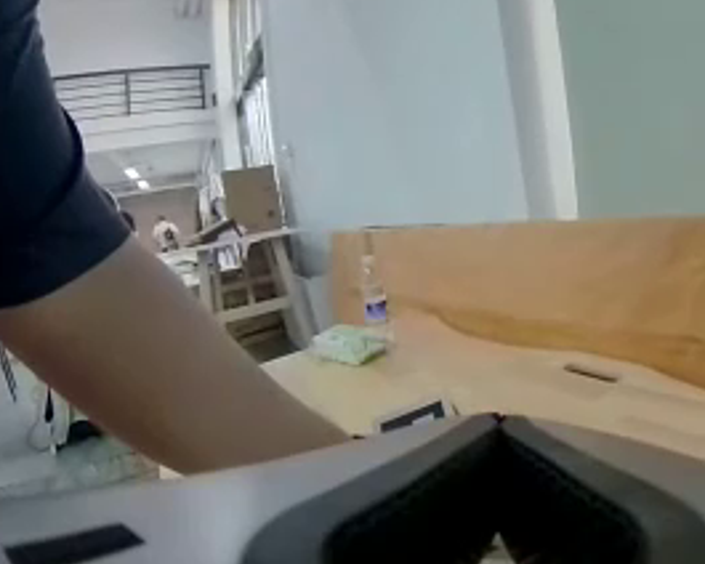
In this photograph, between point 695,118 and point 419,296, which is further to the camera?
point 419,296

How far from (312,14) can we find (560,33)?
4.812 feet

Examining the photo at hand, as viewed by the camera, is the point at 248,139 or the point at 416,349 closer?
the point at 416,349

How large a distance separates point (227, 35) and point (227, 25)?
0.564ft

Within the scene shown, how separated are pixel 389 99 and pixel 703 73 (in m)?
0.999

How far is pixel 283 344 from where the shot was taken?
10.029 ft

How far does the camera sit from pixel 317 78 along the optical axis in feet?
6.237

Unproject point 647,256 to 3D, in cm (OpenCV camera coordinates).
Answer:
(47.7, -3.2, 53.9)

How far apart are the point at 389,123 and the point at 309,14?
1.030 meters

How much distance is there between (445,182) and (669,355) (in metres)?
0.766

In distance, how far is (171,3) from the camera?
593.8 centimetres

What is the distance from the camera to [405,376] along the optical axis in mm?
871

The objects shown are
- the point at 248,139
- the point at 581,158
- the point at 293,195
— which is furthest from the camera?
the point at 248,139

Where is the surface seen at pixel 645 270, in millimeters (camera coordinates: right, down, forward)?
(479, -9, 550)

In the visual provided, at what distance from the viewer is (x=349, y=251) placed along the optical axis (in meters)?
1.718

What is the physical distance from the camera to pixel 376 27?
1303 mm

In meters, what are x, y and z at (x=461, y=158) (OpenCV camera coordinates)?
(0.278, -0.332, 1.022)

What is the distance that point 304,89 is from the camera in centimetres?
210.8

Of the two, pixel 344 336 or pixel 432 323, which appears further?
pixel 432 323

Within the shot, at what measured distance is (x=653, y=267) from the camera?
1.755ft

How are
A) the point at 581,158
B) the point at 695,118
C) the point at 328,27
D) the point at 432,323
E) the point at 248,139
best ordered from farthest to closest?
the point at 248,139, the point at 328,27, the point at 432,323, the point at 581,158, the point at 695,118

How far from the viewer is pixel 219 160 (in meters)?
6.237

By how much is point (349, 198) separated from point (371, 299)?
0.834 meters
